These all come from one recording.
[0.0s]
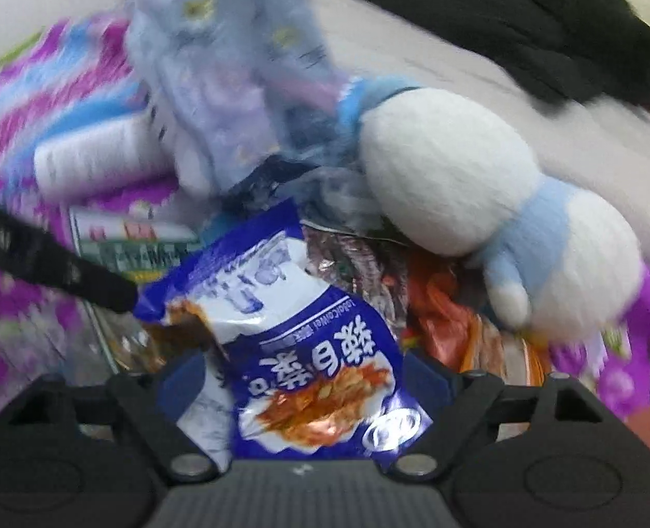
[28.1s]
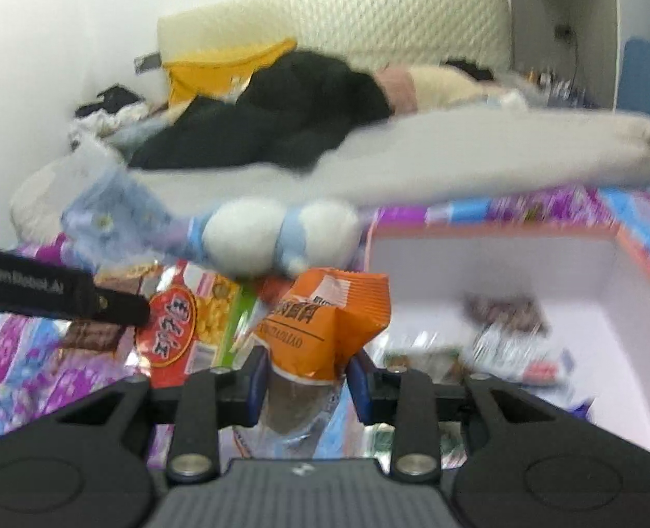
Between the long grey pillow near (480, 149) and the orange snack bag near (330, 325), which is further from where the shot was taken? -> The long grey pillow, I'd say.
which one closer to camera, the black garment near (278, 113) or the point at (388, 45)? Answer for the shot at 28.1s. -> The nearer one is the black garment near (278, 113).
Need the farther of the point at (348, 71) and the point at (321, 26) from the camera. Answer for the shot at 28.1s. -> The point at (321, 26), I'd say.
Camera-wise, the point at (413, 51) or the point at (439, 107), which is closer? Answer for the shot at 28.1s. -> The point at (439, 107) is nearer the lens.
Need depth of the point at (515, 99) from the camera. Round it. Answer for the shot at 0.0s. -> That's 39 cm.
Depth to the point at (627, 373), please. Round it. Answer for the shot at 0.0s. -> Approximately 24 cm.
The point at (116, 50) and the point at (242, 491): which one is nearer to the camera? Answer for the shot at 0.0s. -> The point at (242, 491) is closest.
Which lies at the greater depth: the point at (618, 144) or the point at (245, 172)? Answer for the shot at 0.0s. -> The point at (618, 144), I'd say.
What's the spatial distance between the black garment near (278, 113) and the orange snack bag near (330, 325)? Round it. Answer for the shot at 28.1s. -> It comes to 81 cm.
